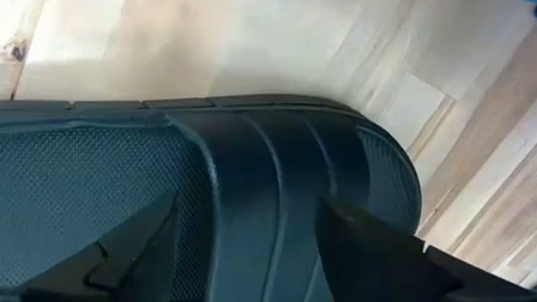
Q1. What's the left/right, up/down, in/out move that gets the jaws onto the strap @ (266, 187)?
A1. 0.4 cm right, 0.2 cm up, 1.2 cm forward

